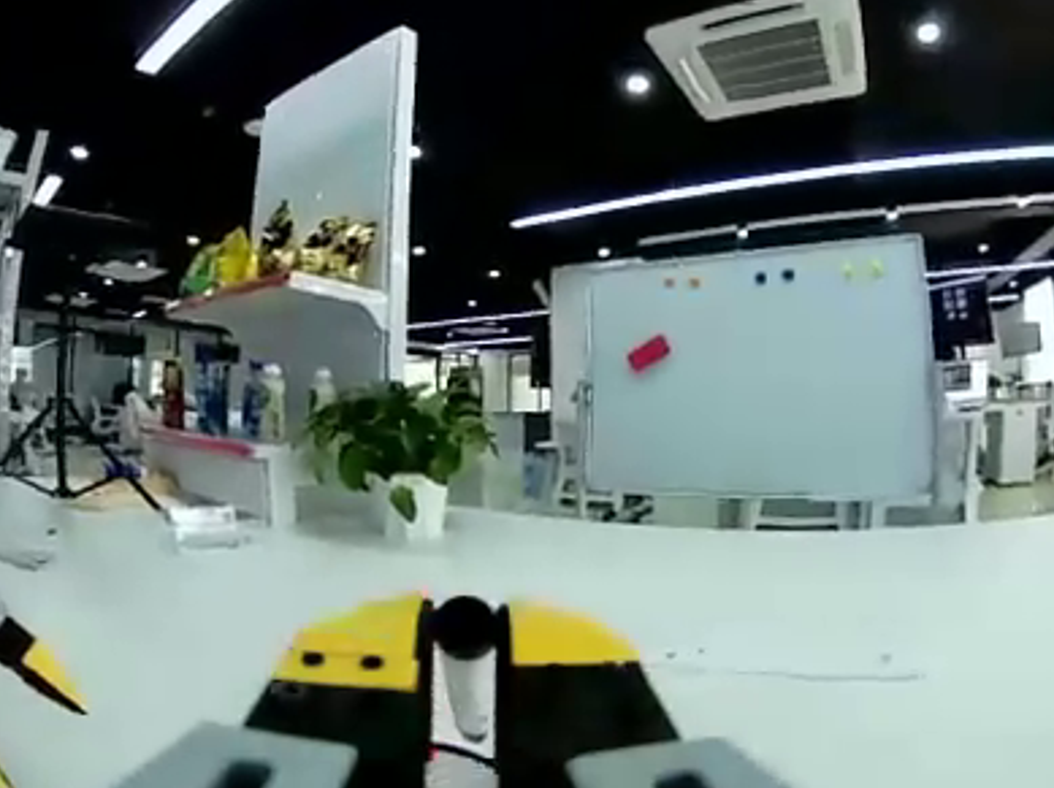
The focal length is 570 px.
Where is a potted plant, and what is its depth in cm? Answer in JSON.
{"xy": [399, 440], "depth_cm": 97.6}
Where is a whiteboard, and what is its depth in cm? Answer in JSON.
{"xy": [789, 385], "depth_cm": 117.5}
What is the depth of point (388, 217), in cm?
143.0
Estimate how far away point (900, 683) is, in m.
0.32
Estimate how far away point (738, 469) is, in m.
1.23
